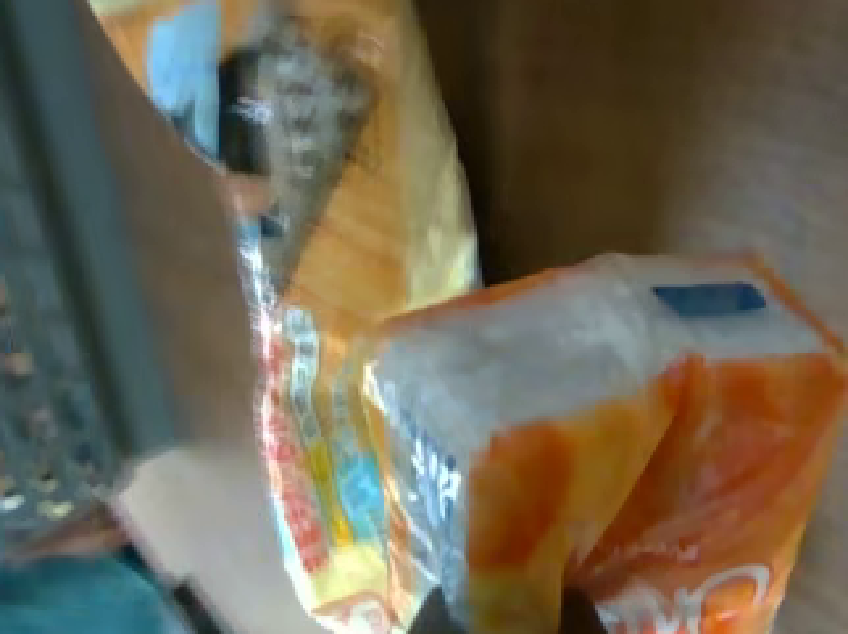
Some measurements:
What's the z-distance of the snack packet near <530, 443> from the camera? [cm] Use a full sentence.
Looking through the camera, the snack packet near <530, 443> is about 7.6 cm away.
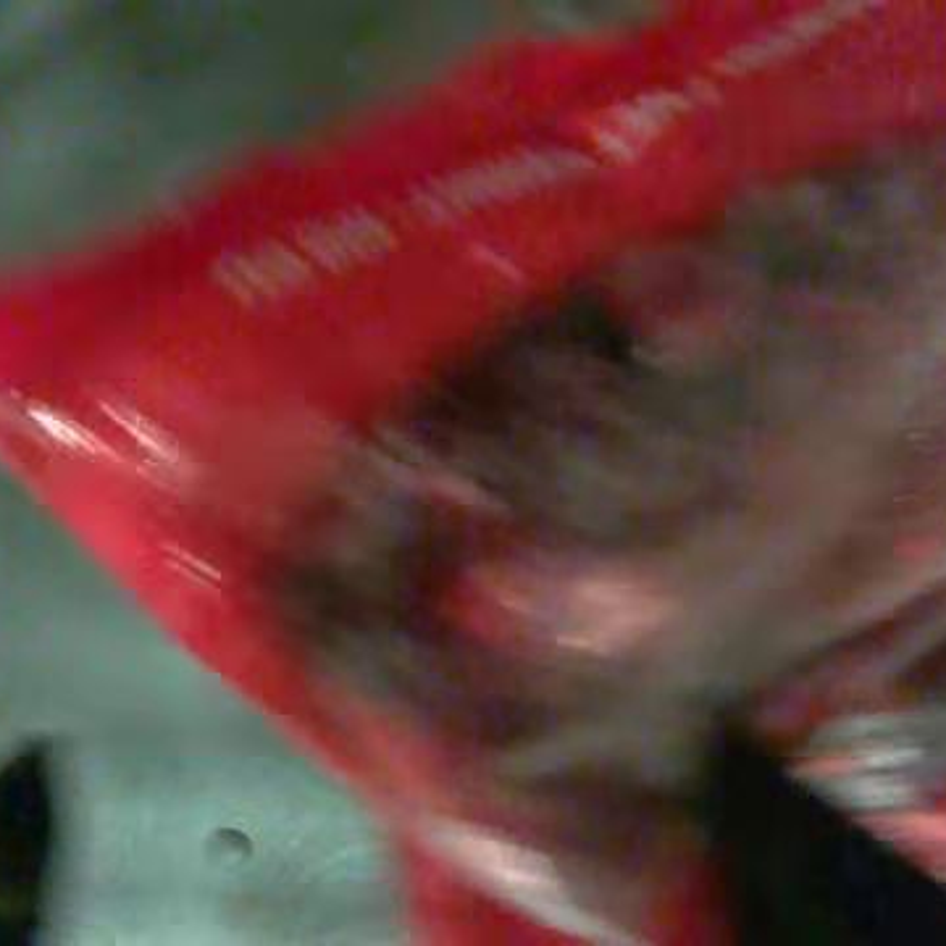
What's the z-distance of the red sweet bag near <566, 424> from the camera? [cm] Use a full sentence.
Looking through the camera, the red sweet bag near <566, 424> is about 10.6 cm away.
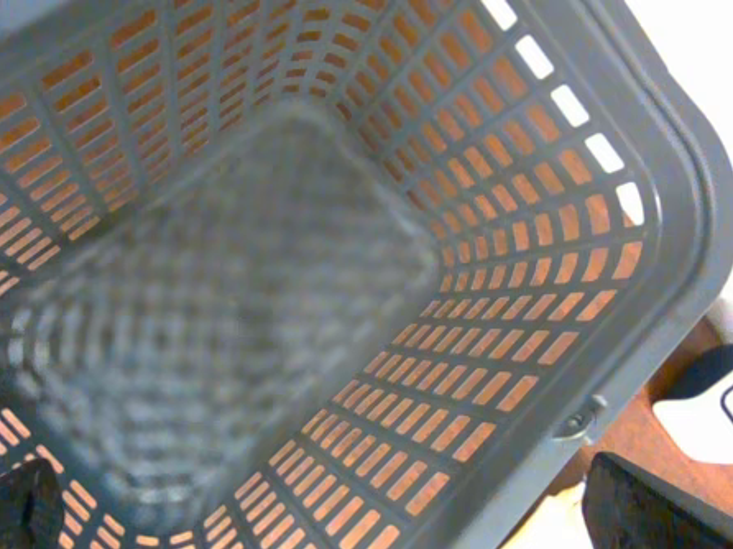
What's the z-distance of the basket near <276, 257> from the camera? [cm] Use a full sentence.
Looking through the camera, the basket near <276, 257> is about 47.0 cm away.
